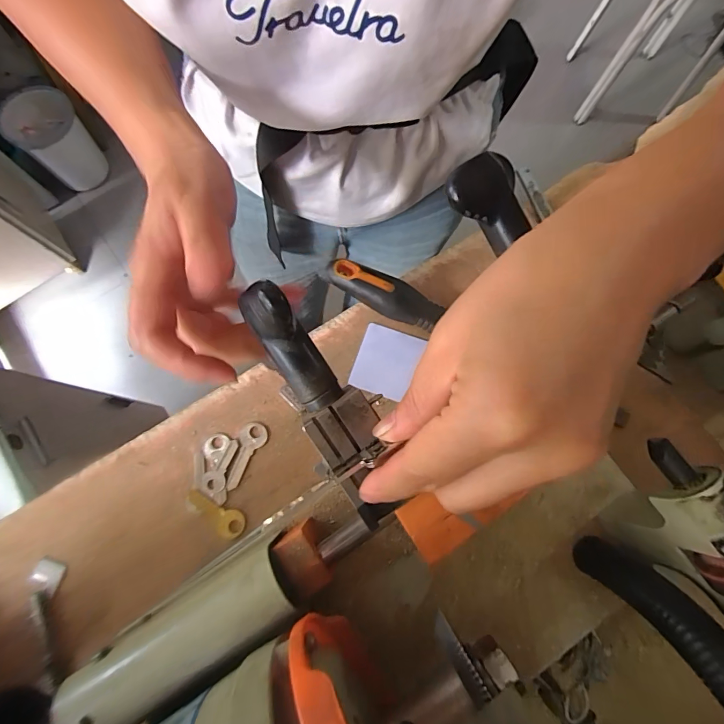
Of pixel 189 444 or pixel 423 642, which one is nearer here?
pixel 423 642

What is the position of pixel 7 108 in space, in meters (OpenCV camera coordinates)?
(-1.044, -0.746, 1.162)

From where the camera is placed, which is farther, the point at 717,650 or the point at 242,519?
the point at 242,519

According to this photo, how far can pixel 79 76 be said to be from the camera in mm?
236

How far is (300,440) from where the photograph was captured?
300 mm

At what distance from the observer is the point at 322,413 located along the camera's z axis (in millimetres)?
173

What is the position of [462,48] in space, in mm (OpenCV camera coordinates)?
(52, -164, 210)

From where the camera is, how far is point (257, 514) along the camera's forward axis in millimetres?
287

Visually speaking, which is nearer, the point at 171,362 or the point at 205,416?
the point at 171,362

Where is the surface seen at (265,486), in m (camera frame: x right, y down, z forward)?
(-0.071, 0.092, 0.293)

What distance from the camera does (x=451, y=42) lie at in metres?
0.20

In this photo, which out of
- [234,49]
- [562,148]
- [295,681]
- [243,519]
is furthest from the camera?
[562,148]

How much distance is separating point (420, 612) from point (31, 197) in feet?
4.87

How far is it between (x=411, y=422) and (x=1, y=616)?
32.7cm

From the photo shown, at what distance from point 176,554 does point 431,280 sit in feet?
0.93

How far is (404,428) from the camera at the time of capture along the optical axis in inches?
6.16

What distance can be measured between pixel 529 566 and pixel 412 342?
0.17 m

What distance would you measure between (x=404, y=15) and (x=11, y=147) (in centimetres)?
154.9

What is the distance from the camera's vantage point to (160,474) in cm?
29.4

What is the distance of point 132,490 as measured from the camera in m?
0.29

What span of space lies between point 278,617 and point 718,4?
2201 millimetres

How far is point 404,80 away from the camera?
22.2 cm

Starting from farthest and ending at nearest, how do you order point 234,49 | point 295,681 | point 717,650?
point 234,49
point 717,650
point 295,681
